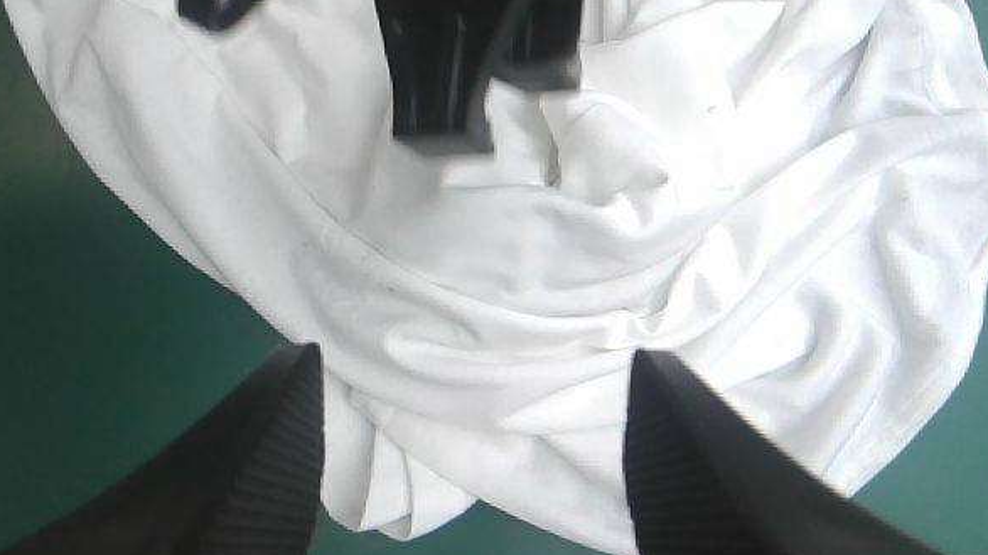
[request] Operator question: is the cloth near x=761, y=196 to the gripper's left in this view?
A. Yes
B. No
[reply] B
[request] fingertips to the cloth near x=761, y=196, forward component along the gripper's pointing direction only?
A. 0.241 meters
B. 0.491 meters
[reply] A
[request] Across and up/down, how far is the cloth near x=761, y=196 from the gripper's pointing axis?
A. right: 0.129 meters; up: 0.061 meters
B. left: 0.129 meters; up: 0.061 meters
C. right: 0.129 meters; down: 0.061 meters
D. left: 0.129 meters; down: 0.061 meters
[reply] C
